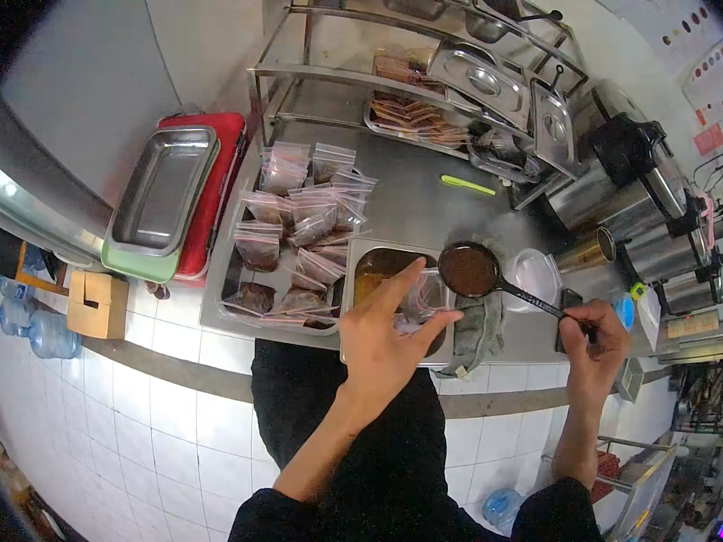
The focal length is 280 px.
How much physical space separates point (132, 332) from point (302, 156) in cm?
131.6

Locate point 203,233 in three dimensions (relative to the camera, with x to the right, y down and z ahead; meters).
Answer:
(-0.282, -0.068, 0.434)

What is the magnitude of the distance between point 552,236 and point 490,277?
0.492 meters

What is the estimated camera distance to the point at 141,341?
3.369 feet

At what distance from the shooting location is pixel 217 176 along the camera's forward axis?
448mm

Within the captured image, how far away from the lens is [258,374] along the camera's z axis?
1.648ft

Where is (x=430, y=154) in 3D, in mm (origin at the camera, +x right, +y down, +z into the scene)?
(168, -291, 633)

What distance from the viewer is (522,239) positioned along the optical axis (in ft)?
1.817

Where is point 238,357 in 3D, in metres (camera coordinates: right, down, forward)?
(-0.578, 0.395, 1.155)

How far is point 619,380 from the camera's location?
3.819ft

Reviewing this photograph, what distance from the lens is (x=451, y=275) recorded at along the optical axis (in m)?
0.196

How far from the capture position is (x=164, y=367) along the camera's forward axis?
3.444ft

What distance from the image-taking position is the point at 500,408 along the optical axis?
1.313 m

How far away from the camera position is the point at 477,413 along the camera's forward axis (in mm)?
1287

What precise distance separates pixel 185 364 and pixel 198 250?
97.2 cm
